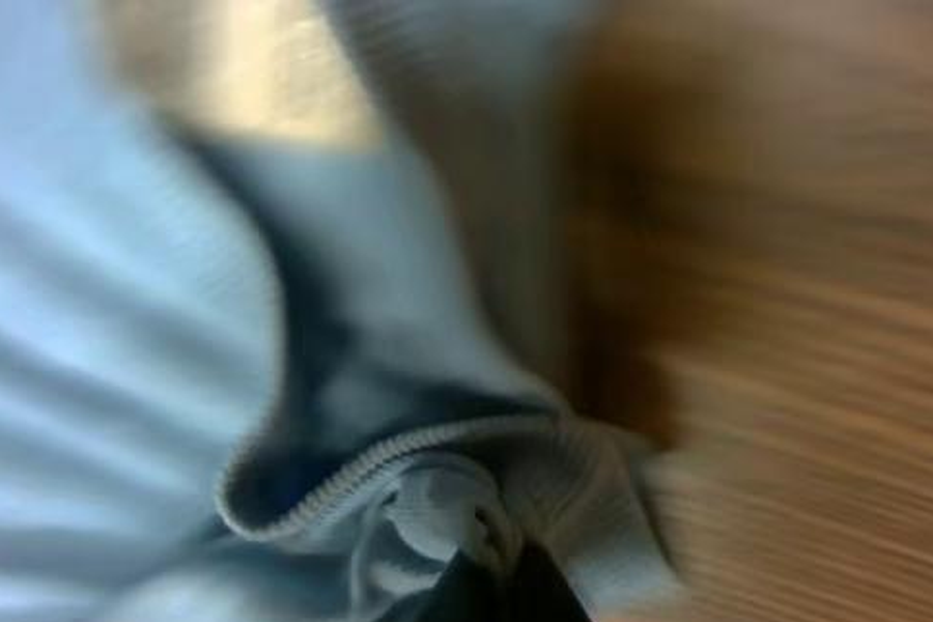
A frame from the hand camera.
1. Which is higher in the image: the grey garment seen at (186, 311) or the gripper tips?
The grey garment seen at (186, 311) is higher in the image.
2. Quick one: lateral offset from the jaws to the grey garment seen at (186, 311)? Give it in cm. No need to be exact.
Roughly 6 cm left for the grey garment seen at (186, 311).
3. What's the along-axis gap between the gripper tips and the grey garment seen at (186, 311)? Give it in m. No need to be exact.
0.04 m from the fingertips.
